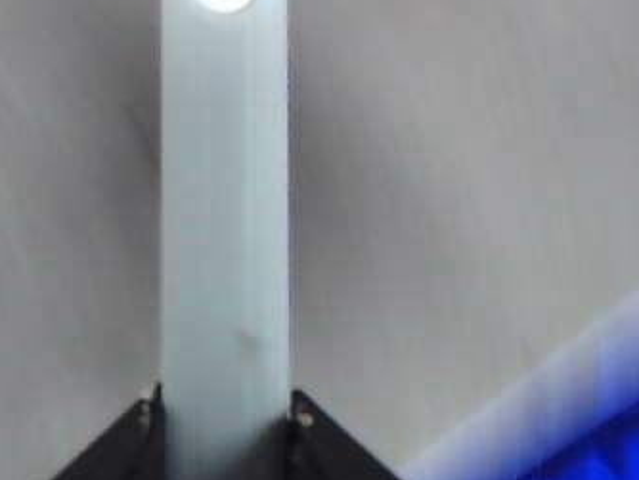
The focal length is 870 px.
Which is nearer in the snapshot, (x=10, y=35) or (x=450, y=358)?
(x=450, y=358)

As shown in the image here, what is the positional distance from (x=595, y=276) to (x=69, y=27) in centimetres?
21.2

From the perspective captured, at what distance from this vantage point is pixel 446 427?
0.295 metres

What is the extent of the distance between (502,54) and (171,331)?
0.773 feet

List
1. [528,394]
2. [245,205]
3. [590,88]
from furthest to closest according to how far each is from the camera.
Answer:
[590,88]
[528,394]
[245,205]

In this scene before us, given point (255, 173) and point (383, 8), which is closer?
point (255, 173)

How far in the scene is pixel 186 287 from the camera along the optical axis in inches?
4.57

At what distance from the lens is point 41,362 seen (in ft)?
0.985

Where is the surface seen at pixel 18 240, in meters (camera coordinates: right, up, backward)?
(-0.110, 0.000, -0.309)

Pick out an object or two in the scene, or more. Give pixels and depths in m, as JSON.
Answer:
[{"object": "pale handle", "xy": [224, 171], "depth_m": 0.116}]

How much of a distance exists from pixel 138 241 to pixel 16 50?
9.2 centimetres

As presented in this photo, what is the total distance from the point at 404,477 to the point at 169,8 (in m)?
0.212

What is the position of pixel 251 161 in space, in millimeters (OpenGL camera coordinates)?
(-9, 11, -117)

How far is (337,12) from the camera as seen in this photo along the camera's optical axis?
0.326 m

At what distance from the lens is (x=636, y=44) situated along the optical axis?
0.321 m

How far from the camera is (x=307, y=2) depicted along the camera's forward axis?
32.8 cm

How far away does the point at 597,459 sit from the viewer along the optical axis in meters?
0.292

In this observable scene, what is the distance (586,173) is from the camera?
312 mm
